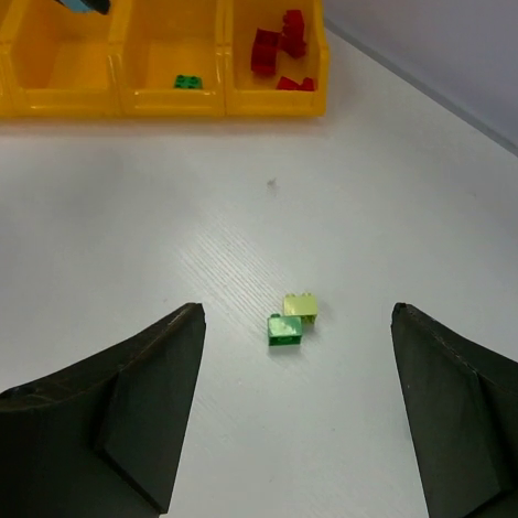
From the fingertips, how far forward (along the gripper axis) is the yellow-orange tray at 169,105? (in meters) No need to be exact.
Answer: The yellow-orange tray at 169,105 is 0.38 m ahead.
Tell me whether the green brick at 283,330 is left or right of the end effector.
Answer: My answer: left.
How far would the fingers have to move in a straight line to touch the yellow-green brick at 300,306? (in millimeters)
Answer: roughly 262 mm
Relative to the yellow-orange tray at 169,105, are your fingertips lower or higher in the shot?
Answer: In the shot, the fingertips appear lower than the yellow-orange tray at 169,105.
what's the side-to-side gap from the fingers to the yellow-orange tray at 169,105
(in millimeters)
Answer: It comes to 152 mm to the left.
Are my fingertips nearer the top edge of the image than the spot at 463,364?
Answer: Yes.
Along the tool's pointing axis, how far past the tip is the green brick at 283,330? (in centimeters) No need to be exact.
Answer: Approx. 13 cm.
